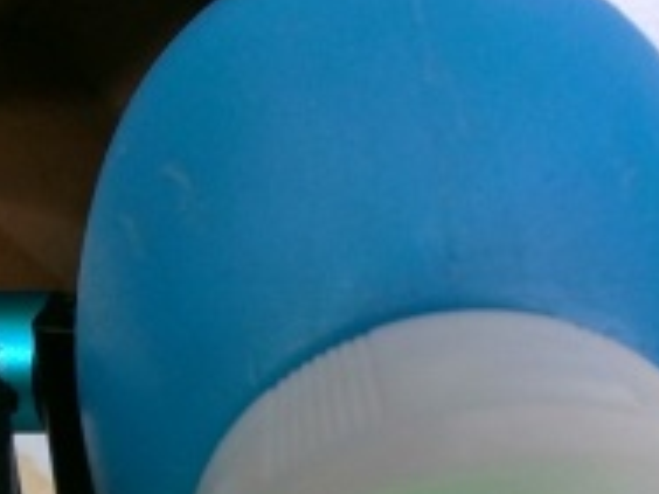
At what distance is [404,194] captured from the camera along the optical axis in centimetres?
7.9

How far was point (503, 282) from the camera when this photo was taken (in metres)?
0.079

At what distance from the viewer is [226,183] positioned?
82 millimetres

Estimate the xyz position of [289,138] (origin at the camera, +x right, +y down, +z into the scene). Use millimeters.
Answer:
(-4, -12, 81)

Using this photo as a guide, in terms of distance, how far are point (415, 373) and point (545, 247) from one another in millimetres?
22

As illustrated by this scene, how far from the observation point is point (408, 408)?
0.212 feet

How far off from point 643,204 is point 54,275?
0.099 metres

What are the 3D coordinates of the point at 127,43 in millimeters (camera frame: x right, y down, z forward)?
(-68, -69, 256)

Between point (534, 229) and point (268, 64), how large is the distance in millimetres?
34

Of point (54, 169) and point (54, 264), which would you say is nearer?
point (54, 264)

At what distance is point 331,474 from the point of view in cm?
6.1

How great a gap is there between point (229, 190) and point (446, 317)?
0.087 feet

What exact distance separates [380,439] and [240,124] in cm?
3.8

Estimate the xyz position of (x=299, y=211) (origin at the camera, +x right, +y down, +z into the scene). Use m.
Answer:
(-0.003, -0.004, 0.080)

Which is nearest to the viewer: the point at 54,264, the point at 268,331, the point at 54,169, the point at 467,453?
the point at 467,453

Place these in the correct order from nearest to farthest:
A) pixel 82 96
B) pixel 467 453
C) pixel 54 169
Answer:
pixel 467 453, pixel 54 169, pixel 82 96

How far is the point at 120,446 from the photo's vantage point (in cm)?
8.6

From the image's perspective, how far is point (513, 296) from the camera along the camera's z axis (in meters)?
0.079

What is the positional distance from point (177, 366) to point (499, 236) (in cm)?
3.7

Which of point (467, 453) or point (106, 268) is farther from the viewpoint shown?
point (106, 268)

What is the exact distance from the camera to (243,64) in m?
0.085

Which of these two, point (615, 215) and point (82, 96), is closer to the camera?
point (615, 215)

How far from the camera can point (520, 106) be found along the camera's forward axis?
83 millimetres
